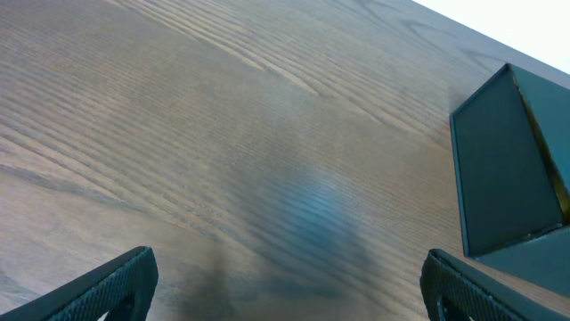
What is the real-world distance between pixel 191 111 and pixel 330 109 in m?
0.137

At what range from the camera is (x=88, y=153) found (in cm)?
20.4

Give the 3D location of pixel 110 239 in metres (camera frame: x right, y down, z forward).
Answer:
(-0.110, 0.049, 0.179)

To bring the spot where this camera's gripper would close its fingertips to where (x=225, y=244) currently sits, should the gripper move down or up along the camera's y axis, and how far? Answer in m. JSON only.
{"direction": "down", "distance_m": 0.024}

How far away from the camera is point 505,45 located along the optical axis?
52.7 centimetres

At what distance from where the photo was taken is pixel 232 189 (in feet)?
0.724

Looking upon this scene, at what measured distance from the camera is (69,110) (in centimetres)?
21.8

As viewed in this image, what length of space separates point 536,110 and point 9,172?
39.4 cm

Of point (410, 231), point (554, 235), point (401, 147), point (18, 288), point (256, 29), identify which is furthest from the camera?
point (256, 29)

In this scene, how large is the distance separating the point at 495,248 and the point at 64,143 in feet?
1.079

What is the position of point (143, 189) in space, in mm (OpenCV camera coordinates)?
(-100, 20, 202)

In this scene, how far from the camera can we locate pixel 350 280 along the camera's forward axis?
8.18 inches

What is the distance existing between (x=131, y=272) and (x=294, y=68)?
0.911ft

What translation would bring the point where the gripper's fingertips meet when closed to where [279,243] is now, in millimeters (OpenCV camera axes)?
(-5, 26, 113)

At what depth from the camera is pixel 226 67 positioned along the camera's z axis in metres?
0.290

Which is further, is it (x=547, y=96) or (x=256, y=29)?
(x=256, y=29)

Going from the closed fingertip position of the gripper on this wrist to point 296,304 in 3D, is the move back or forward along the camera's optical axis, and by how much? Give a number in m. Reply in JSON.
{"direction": "forward", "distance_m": 0.094}

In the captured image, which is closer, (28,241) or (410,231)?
(28,241)

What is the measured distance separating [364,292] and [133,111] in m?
0.227

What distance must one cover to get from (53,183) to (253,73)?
191 millimetres

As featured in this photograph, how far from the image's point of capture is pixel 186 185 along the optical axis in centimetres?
21.2

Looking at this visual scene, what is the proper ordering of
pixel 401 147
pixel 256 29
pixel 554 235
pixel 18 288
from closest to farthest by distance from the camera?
pixel 18 288 → pixel 554 235 → pixel 401 147 → pixel 256 29

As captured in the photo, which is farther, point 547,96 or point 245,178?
point 547,96

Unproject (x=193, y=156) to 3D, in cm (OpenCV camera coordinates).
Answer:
(-7.3, -0.3, 22.6)

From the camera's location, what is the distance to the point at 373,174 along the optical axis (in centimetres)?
26.8

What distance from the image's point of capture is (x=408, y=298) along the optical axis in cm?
21.2

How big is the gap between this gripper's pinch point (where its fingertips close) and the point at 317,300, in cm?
11.8
